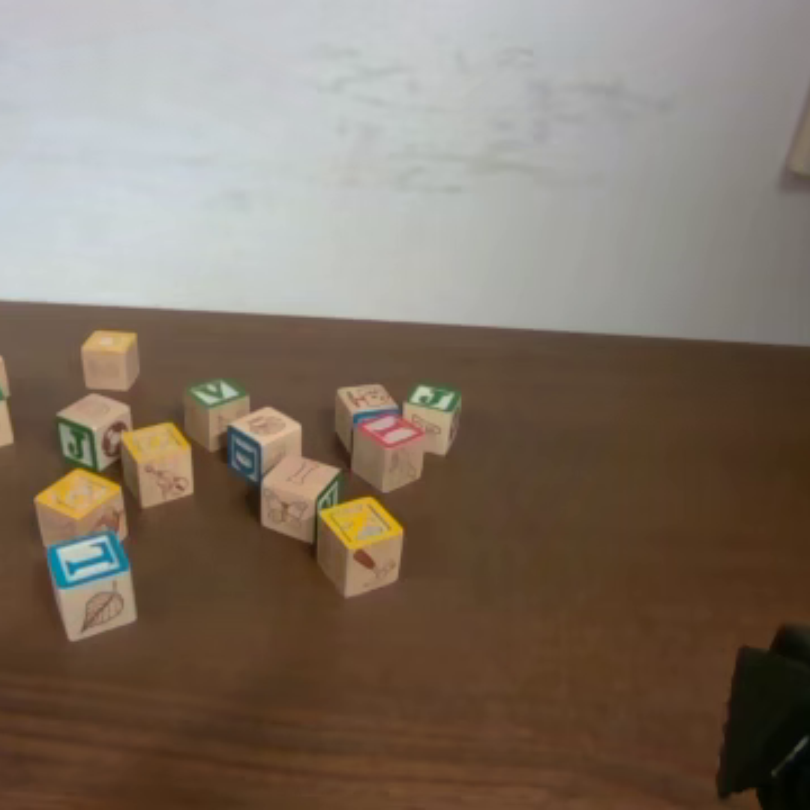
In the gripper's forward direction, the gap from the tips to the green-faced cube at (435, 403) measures 32.8 centimetres.
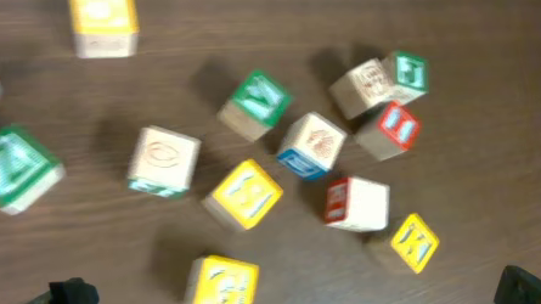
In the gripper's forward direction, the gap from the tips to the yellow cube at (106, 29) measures 16.3 centimetres.
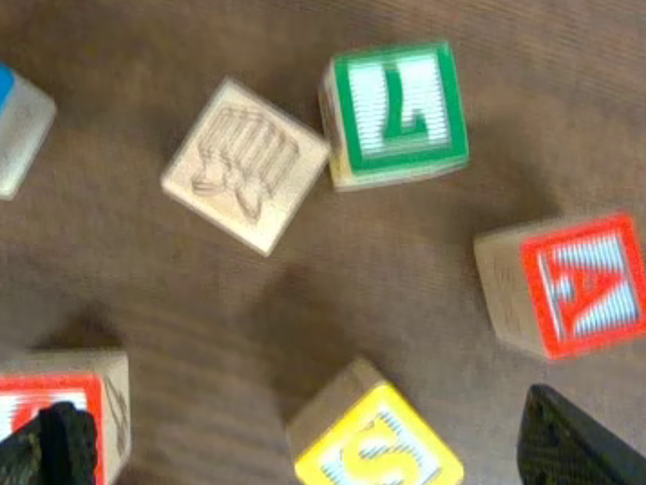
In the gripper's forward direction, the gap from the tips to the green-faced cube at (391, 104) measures 7.2 centimetres.
